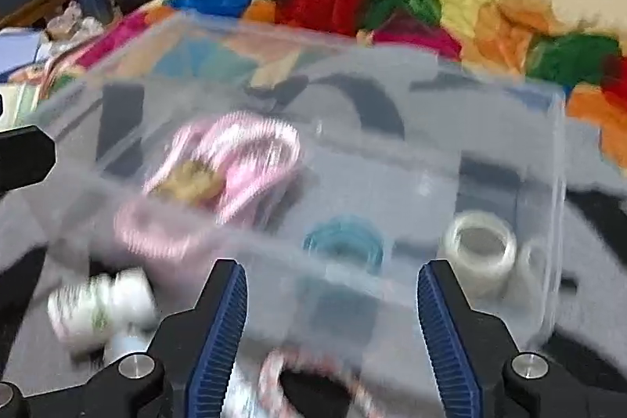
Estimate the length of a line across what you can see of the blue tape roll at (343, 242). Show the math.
True size ~ 3.7 cm
Edges: (313, 228), (383, 252)
Size in the image = sqrt((383 - 313)**2 + (252 - 228)**2) = 74 px
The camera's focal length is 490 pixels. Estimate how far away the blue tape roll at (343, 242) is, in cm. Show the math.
Depth = focal length * true size / size in the image = 490 * 3.7 / 74 = 24.5 cm
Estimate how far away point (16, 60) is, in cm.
78.9
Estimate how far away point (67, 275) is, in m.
0.23
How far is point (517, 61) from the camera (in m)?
0.71
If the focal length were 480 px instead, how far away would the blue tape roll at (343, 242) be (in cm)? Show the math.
Depth = focal length * true size / size in the image = 480 * 3.7 / 74 = 24.0 cm
